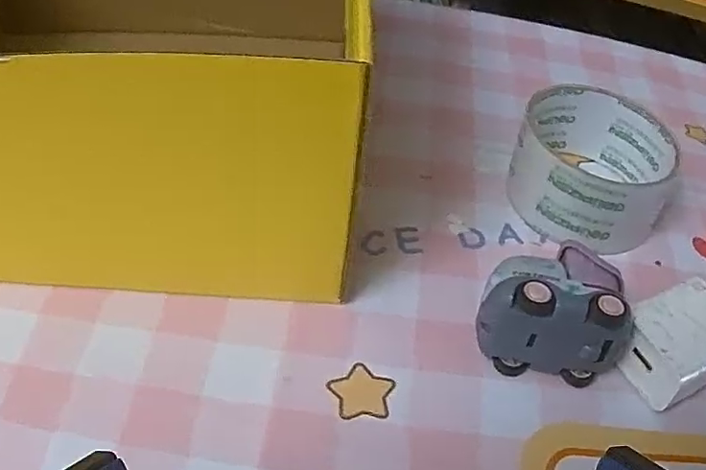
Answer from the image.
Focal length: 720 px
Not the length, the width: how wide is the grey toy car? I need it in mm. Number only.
60

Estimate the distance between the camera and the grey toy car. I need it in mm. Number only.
262

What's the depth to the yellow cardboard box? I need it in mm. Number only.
213

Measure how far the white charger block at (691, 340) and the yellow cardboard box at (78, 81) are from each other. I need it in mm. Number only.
251

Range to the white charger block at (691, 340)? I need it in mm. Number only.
273

